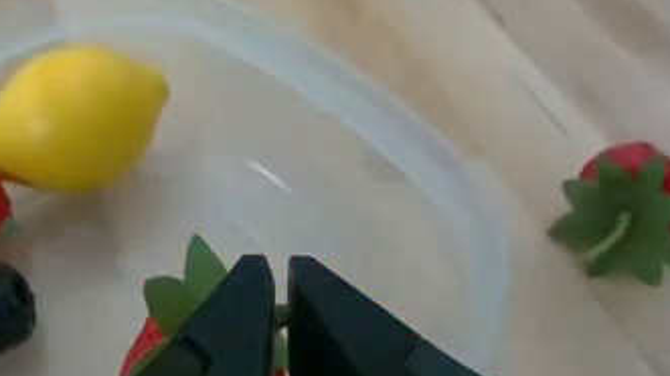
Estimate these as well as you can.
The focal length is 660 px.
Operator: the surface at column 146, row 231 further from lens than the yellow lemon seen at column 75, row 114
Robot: Yes.
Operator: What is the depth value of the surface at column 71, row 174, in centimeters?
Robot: Maybe 20.0 centimeters.
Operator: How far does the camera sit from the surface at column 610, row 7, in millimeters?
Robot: Somewhere near 394 millimeters.
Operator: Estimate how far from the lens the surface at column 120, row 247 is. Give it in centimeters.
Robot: Depth: 21.8 centimeters.
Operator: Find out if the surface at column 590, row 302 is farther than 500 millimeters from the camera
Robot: No.
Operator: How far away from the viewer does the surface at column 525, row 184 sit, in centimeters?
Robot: The surface at column 525, row 184 sits about 28.6 centimeters away.
